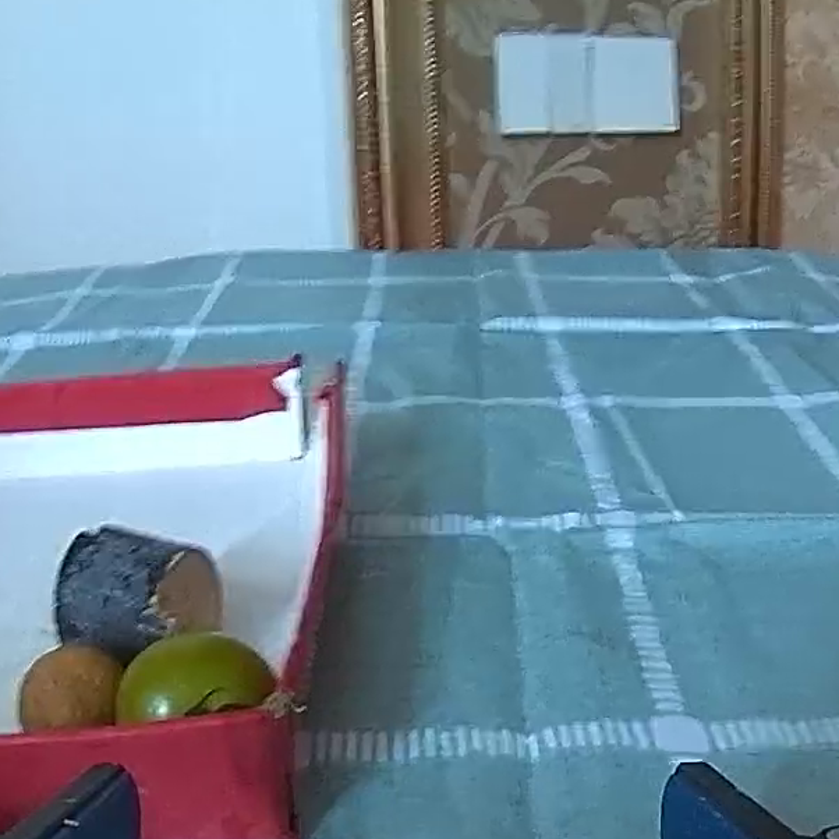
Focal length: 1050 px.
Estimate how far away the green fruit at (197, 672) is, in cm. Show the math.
Real size: about 3.1 cm
Edges: (119, 684), (267, 663)
Size in pixels = sqrt((267 - 119)^2 + (684 - 663)^2) = 149 px
Depth = focal length * real size / size in pixels = 1050 * 3.1 / 149 = 21.8 cm
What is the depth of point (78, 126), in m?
0.844
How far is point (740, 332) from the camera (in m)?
0.490
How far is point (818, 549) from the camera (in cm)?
30.1
